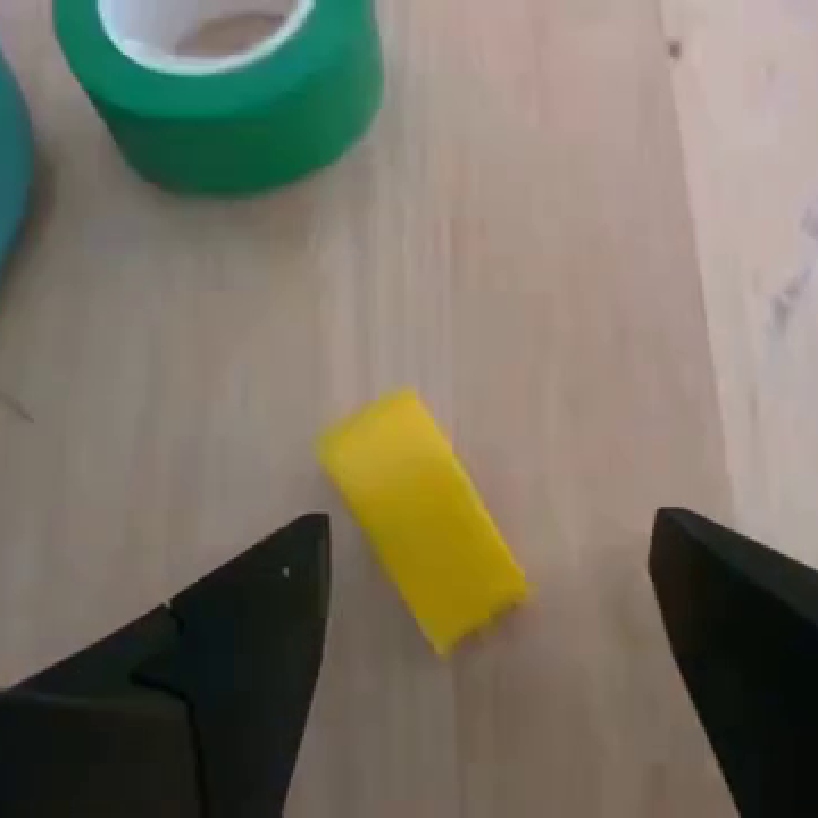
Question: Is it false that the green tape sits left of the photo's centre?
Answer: no

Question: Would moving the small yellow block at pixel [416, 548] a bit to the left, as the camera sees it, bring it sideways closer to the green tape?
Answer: yes

